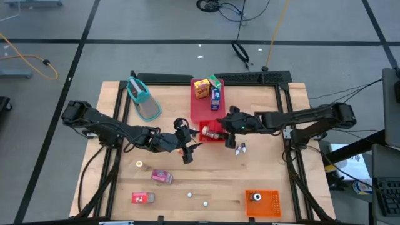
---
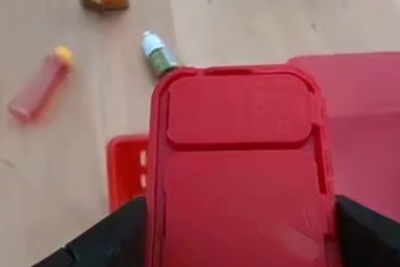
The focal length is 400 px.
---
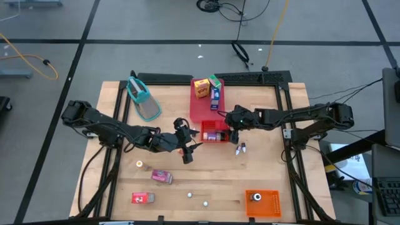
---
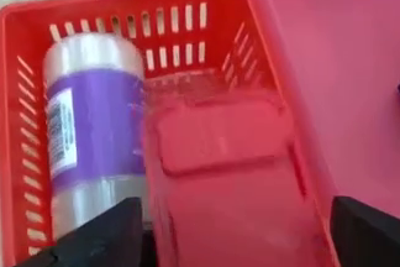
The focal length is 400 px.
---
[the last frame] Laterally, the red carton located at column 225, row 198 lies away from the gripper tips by 0.2 centimeters to the left.
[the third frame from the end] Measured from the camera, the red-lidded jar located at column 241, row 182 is 9.8 centimeters away.
